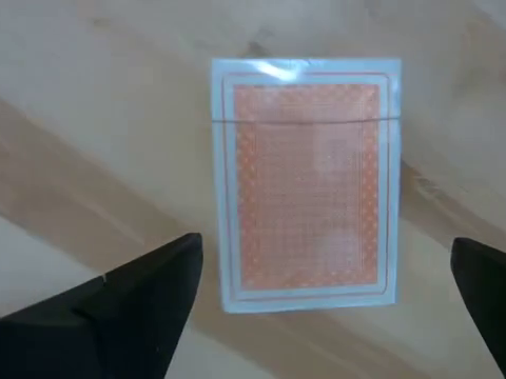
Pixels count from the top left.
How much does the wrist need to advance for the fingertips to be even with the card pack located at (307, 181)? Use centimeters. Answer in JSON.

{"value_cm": 2.0}

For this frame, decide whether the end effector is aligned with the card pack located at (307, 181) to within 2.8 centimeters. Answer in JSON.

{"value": true}

